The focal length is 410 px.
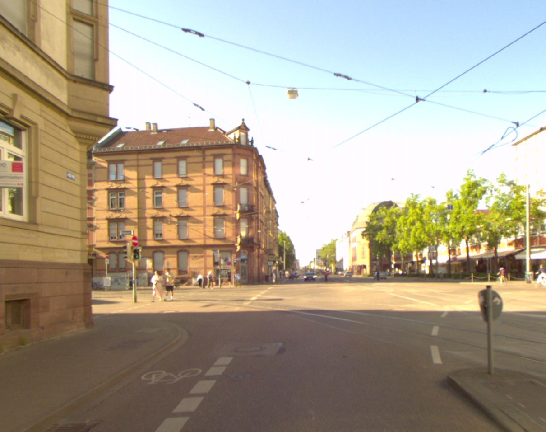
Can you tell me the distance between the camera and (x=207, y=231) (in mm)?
50093

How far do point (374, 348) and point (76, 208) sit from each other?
8.56 metres

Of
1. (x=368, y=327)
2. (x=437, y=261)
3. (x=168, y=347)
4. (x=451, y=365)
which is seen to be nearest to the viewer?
(x=451, y=365)

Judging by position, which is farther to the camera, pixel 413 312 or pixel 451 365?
pixel 413 312

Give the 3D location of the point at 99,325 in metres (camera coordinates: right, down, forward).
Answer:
(-5.38, 3.48, 13.05)

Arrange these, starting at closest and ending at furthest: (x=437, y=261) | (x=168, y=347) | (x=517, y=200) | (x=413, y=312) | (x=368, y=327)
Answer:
1. (x=168, y=347)
2. (x=368, y=327)
3. (x=413, y=312)
4. (x=517, y=200)
5. (x=437, y=261)

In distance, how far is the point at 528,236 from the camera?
41.1m

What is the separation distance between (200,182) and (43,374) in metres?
45.1

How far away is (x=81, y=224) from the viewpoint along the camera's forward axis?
36.8ft

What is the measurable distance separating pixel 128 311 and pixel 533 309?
19756 millimetres

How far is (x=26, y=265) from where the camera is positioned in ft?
29.6

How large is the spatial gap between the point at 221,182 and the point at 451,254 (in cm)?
4773

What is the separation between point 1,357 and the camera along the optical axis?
7711 mm

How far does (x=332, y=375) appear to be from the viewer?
25.3 ft

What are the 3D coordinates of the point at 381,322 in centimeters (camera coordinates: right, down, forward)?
(462, 442, 1638)

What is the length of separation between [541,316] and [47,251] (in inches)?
723

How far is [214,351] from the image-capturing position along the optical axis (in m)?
8.63

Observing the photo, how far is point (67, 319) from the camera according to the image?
10134 mm

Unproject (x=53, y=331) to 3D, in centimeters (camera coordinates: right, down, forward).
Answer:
(-497, 266, 953)

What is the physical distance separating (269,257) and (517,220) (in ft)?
123

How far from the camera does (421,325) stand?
48.9 ft

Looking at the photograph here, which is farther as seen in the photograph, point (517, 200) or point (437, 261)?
point (437, 261)

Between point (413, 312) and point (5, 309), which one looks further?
point (413, 312)
